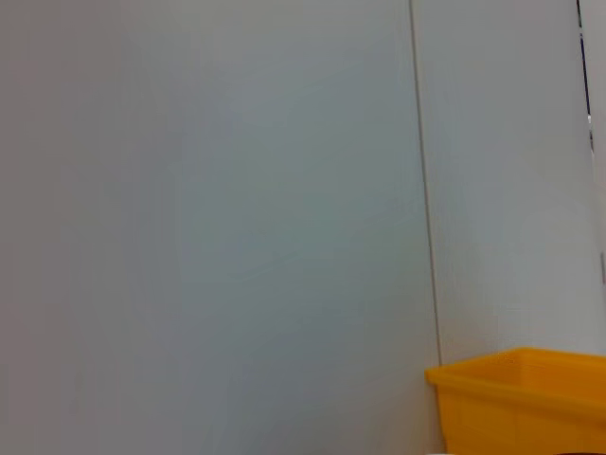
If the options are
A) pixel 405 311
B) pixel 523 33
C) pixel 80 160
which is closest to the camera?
pixel 80 160

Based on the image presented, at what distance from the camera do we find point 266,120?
43.7 cm

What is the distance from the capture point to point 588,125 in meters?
0.829

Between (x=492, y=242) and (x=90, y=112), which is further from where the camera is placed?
(x=492, y=242)

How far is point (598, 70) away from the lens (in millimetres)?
822

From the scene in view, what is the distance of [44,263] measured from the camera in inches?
12.97

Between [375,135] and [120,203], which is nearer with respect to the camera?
[120,203]

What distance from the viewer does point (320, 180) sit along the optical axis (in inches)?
18.52

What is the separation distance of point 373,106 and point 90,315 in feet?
1.004

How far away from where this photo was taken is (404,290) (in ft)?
1.746

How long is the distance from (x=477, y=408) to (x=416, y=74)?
31.4 cm

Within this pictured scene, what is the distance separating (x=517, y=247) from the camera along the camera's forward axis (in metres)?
0.674

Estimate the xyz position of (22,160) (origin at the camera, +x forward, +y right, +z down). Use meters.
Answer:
(0.325, -0.153, -0.039)

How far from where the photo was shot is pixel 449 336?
57.2 centimetres

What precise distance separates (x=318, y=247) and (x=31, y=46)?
24.5 centimetres

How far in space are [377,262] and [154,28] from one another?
0.263 m

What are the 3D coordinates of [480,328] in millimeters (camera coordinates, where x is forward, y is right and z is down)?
(610, 194, 104)

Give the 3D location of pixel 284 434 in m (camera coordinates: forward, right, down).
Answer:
(0.430, -0.009, 0.152)

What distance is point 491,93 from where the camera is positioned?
0.657 meters

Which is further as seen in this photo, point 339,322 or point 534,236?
point 534,236

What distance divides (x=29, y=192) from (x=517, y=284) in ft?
1.756

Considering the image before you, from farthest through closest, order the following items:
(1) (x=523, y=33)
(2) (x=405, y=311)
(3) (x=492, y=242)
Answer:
(1) (x=523, y=33), (3) (x=492, y=242), (2) (x=405, y=311)

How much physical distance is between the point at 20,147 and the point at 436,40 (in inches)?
16.74
